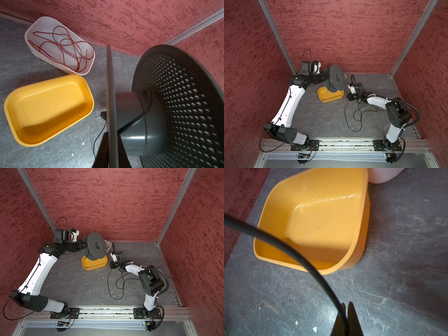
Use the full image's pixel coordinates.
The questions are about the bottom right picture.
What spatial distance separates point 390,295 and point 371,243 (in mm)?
78

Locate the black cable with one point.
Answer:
[301, 258]

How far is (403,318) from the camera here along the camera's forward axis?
0.127 m

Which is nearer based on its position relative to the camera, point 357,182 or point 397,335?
point 397,335

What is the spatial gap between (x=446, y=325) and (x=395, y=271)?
73 millimetres

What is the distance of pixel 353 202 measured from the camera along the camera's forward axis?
0.198 m

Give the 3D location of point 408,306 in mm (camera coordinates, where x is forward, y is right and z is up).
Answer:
(126, 94, -67)

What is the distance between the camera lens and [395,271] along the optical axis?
0.464 feet

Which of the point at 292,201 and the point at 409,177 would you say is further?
the point at 292,201

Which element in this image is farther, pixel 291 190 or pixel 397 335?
pixel 291 190

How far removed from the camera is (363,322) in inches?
5.95

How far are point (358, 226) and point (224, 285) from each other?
0.588 metres

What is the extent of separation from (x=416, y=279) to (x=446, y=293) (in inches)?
1.23

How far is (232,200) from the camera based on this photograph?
472 millimetres

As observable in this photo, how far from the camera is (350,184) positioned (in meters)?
0.179

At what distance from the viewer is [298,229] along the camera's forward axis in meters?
0.272

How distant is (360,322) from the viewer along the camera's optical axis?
15.3 centimetres

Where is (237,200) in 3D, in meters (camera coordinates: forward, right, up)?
(0.482, -0.422, 0.208)
